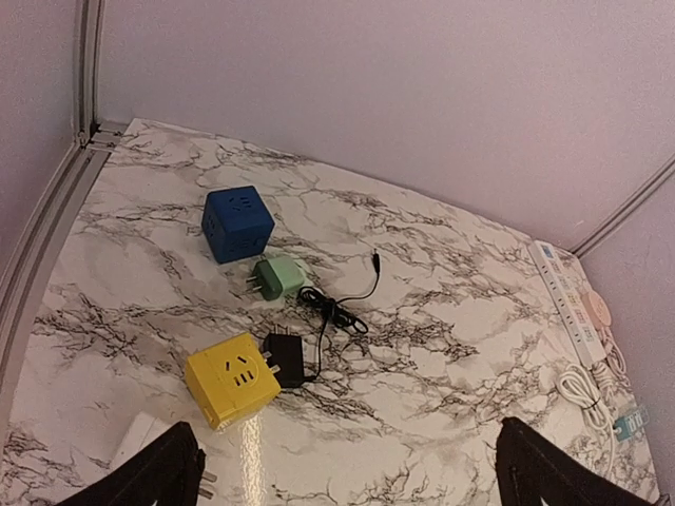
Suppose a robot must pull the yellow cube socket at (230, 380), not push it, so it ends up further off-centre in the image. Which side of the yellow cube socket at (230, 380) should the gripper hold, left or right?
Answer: Left
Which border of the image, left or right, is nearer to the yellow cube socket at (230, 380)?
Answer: Left
